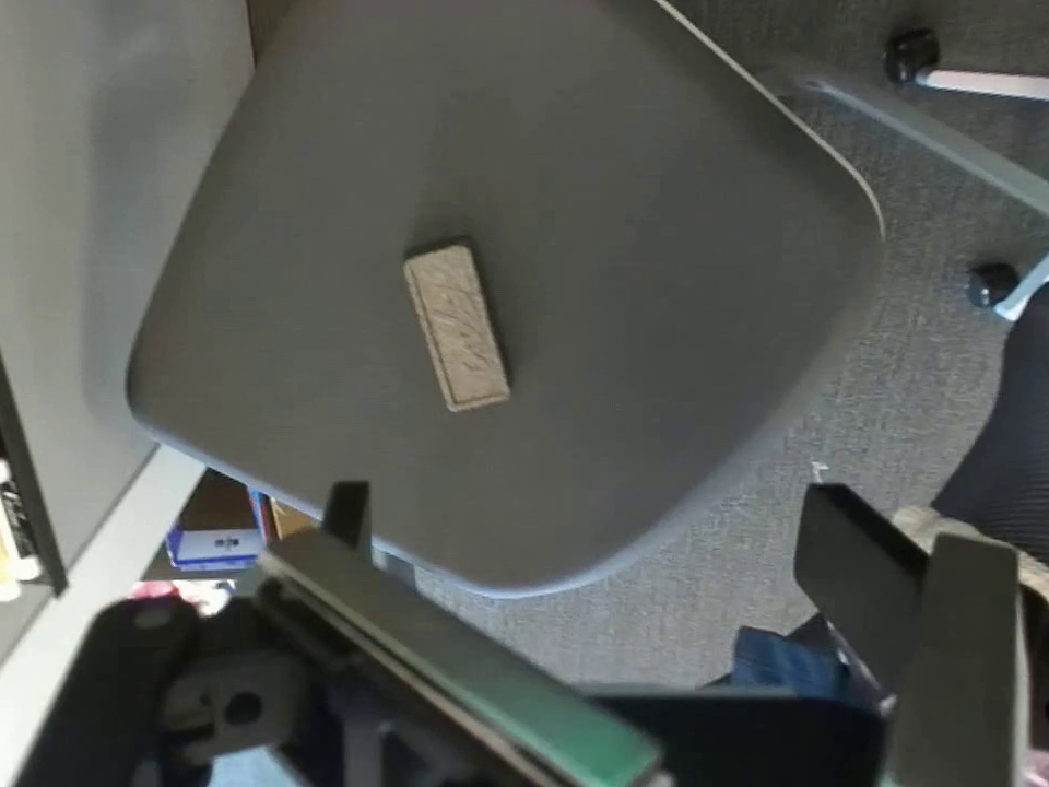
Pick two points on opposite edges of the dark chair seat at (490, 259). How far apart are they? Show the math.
Physical span ≈ 46.7 cm
Endpoints: (224, 132), (800, 407)
Apparent span = √((800 − 224)² + (407 − 132)²) = 638 px
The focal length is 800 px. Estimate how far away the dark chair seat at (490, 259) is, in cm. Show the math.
Depth = focal length × physical span / apparent span = 800 × 46.7 / 638 = 58.6 cm
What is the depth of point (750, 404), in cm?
59.7
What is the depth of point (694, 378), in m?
0.596
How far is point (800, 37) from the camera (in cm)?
122.4
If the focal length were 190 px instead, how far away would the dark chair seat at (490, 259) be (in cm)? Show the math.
Depth = focal length × physical span / apparent span = 190 × 46.7 / 638 = 13.9 cm
